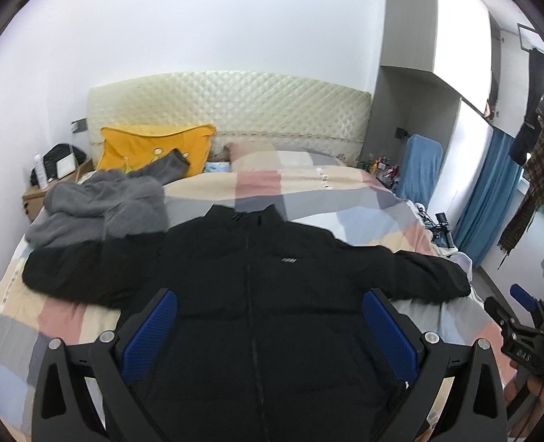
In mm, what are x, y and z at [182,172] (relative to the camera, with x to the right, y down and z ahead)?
(-386, -211, 885)

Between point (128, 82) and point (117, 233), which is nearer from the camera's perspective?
point (117, 233)

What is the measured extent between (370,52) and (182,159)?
1.37m

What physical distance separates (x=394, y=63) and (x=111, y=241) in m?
1.59

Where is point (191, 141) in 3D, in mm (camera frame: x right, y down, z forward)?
(-391, -389, 969)

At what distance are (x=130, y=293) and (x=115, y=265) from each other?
0.08 m

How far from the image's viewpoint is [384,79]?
43.05 inches

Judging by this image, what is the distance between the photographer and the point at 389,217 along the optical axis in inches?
31.55

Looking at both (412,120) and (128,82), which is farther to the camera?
(412,120)

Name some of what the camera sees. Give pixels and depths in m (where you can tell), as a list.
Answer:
- grey fleece garment (100, 205): 0.553 m
- nightstand (39, 195)
- yellow pillow (154, 152): 0.942 m
- headboard (229, 105): 1.048 m
- black puffer jacket (258, 306): 0.400 m

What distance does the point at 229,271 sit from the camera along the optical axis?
469 mm

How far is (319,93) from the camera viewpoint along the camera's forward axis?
1096mm

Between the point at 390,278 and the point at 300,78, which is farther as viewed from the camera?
the point at 300,78

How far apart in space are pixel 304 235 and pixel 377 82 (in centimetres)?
123.6

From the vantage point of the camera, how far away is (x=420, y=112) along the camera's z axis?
3.817ft

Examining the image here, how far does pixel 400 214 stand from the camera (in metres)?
0.83

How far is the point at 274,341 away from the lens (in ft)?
1.09

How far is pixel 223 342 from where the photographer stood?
1.068ft
